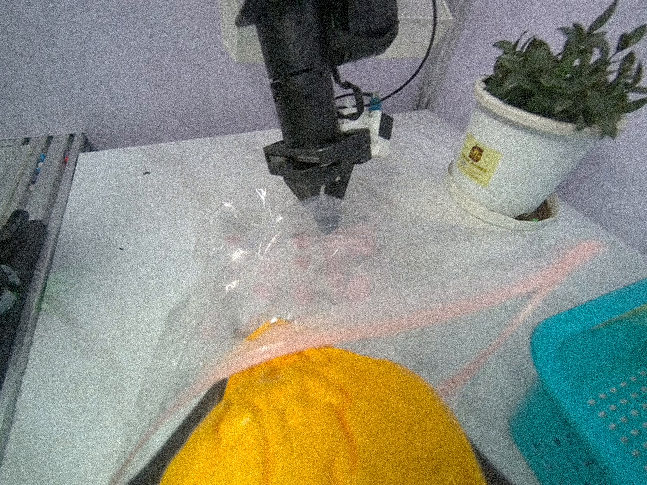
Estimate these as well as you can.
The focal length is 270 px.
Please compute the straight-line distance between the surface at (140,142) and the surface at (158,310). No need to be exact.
About 38 centimeters
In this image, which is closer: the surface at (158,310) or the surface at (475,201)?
The surface at (158,310)
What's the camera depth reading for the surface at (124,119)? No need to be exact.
About 46 centimeters
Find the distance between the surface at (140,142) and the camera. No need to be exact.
About 50 centimeters
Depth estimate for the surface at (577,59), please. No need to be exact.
About 29 centimeters
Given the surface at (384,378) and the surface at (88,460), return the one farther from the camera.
The surface at (88,460)
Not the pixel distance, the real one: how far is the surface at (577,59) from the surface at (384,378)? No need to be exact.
About 39 centimeters
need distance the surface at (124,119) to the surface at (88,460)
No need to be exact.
About 48 centimeters
